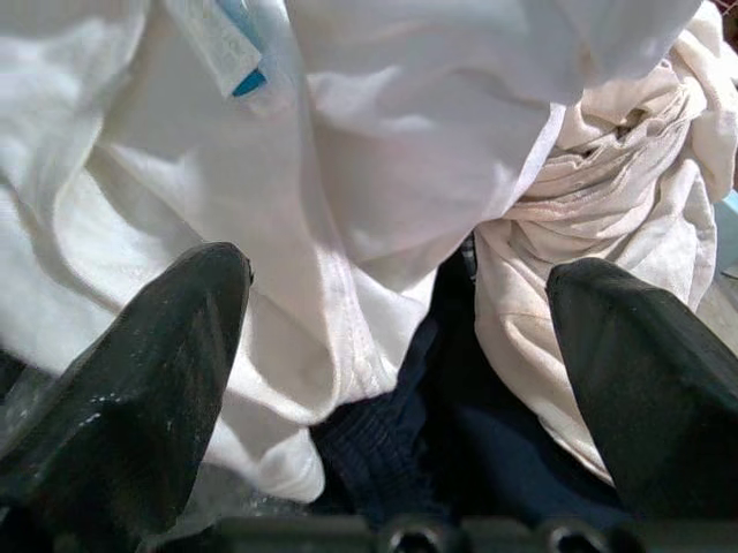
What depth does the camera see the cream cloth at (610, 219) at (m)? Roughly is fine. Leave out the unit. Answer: 0.20
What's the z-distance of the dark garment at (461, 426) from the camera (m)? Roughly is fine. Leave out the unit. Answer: 0.22
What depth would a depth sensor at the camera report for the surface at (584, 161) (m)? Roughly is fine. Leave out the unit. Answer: 0.19
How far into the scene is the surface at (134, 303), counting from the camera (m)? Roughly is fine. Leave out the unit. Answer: 0.07
